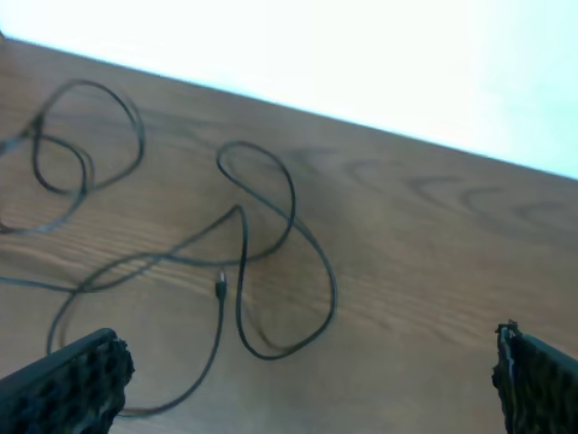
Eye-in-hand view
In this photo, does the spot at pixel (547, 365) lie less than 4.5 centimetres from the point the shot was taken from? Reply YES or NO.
NO
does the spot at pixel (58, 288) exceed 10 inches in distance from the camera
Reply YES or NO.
YES
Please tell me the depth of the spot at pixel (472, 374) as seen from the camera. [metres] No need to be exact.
0.50 metres
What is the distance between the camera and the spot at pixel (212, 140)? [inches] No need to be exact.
25 inches
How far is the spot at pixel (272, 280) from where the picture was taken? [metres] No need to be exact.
0.53 metres
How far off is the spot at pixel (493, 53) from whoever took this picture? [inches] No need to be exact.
21 inches
